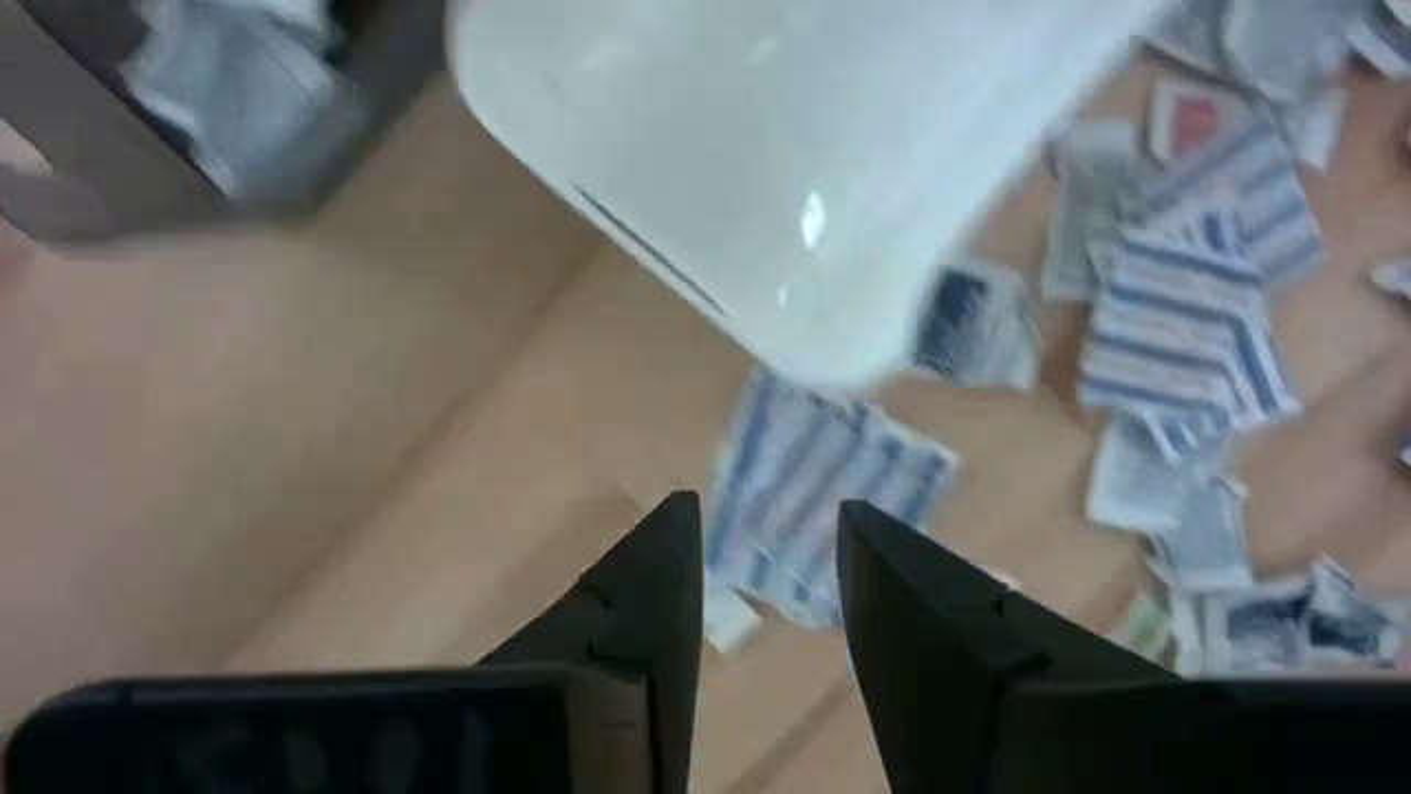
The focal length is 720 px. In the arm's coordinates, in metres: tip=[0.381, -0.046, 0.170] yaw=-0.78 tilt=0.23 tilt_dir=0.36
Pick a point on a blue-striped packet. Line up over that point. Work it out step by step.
Blue-striped packet: at (821, 453)
Spot straight below the gripper: (697, 395)
Error right in the image ≈ 0.048 m
Error up in the image ≈ -0.023 m
Image right, in the arm's axes = (cos(yaw), sin(yaw)) = (cos(-0.78), sin(-0.78)) = (0.711, -0.703)
Image up, in the arm's axes = (-sin(yaw), cos(yaw)) = (0.703, 0.711)
Move = error right × image right + error up × image up = 0.048 × (0.711, -0.703) + (-0.023) × (0.703, 0.711) = (0.018, -0.050) m
New position = tip + move = (0.381, -0.046) + (0.018, -0.050) = (0.399, -0.096) m
Length of the move = √(0.018² + (-0.050)²) = 0.053 m
Lined up to begin with (within 0.02 m)? 0.053 ≥ 0.02, so no
